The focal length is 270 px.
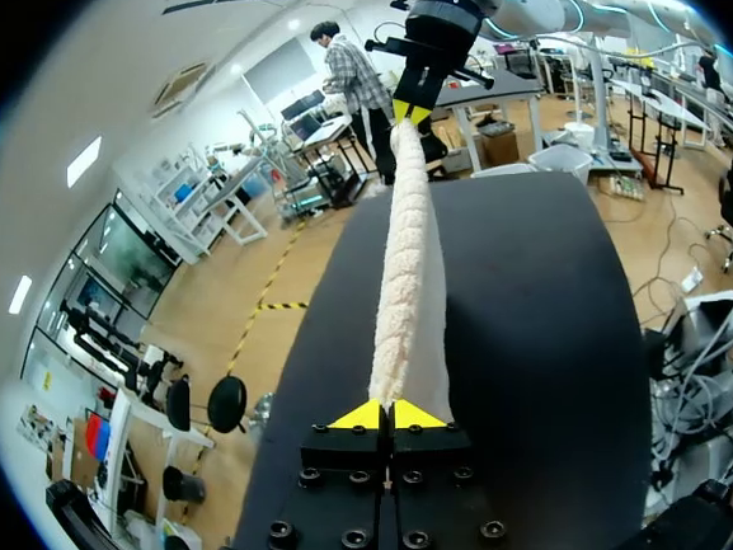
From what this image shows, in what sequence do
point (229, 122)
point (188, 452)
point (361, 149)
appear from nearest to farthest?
point (188, 452)
point (361, 149)
point (229, 122)

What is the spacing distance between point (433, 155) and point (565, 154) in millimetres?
933

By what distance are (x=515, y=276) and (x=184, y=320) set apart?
3195 millimetres

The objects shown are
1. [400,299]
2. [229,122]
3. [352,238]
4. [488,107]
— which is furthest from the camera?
[229,122]

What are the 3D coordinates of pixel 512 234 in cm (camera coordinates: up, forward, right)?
(8.9, 49.6, 30.0)

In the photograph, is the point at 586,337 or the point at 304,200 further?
the point at 304,200

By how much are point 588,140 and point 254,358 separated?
122.62 inches

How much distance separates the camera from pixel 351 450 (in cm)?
7.8

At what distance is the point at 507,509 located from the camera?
0.678 ft

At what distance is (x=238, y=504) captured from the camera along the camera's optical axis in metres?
0.972

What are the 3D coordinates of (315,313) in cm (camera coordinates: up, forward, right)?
(-8.5, 59.5, -11.5)

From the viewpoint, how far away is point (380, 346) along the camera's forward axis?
14.3 cm

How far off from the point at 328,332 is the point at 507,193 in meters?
0.536

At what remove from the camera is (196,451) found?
4.328 ft

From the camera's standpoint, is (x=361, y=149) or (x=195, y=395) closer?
(x=195, y=395)

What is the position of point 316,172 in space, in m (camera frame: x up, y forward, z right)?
(0.954, 2.338, -0.463)

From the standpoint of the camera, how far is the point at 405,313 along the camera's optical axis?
0.476ft

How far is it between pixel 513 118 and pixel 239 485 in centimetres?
398.8

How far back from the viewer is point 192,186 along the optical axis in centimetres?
308.7

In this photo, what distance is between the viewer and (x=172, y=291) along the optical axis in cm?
334.5

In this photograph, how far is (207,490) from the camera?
42.30 inches

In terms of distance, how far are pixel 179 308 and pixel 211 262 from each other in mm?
736

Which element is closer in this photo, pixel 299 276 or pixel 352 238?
pixel 352 238
